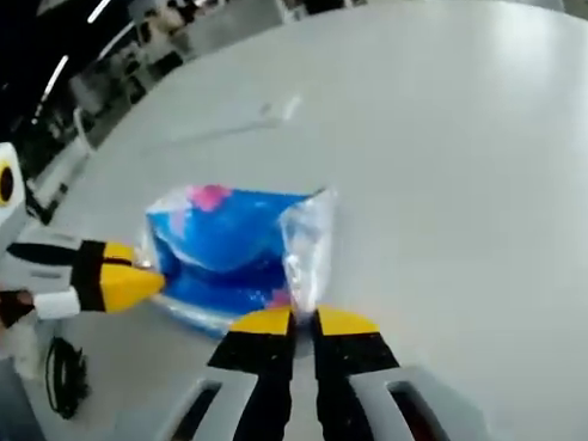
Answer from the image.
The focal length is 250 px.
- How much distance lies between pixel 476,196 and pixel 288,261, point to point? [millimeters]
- Straight line: 130 millimeters.
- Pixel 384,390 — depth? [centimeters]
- Maybe 5.2 centimeters.
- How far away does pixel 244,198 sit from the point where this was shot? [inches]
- It's 7.1 inches away.
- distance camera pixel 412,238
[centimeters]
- Close to 14.2 centimeters.
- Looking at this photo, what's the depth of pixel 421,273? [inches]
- Close to 5.1 inches.
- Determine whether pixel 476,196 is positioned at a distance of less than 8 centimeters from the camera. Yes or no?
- No
